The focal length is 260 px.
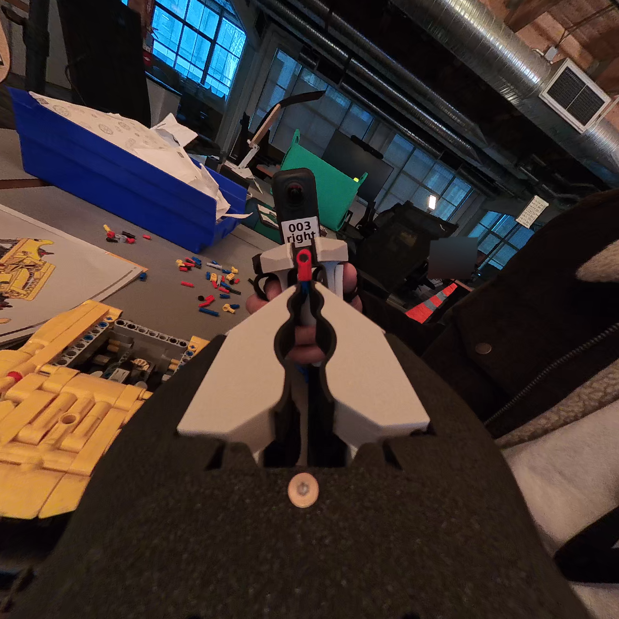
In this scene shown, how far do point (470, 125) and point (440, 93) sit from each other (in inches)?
27.19

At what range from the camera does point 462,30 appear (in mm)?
2584

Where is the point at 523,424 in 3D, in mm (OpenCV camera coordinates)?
(188, 101, 228)

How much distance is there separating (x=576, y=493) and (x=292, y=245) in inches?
10.41

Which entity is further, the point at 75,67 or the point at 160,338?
the point at 75,67

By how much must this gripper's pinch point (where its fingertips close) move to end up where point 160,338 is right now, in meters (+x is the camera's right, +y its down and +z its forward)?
(-0.123, 0.039, 0.062)

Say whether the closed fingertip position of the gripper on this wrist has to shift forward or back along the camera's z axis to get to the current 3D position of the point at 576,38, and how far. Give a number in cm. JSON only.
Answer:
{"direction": "forward", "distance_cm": 275.5}

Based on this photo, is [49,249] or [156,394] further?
[49,249]

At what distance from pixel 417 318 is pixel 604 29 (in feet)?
12.057

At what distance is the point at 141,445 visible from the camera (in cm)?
6.1

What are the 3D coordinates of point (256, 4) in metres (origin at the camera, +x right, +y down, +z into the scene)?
(-0.986, -5.629, 4.801)

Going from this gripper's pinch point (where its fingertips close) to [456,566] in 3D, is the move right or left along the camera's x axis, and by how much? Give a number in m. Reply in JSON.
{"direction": "right", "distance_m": 0.023}

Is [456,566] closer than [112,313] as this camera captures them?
Yes

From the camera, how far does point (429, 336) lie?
37.8 cm

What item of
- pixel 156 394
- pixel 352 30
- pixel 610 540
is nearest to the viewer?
pixel 156 394

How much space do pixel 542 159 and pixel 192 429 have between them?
6.127m

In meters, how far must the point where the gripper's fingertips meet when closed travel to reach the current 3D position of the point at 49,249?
0.319

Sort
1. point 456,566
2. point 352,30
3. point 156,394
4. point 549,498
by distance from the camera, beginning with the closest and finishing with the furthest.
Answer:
point 456,566, point 156,394, point 549,498, point 352,30

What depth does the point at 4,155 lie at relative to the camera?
0.390m

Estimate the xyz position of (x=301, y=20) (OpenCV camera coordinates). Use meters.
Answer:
(-0.137, -4.837, 4.341)

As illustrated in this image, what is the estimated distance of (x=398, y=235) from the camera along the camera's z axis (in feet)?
4.546

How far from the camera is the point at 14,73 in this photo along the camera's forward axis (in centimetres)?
286.4

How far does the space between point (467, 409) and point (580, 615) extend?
0.118ft

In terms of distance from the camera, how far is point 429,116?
14.982 feet

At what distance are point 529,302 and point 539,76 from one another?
13.321ft

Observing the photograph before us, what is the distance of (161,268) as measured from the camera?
0.361 m

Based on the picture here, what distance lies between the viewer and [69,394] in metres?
0.127
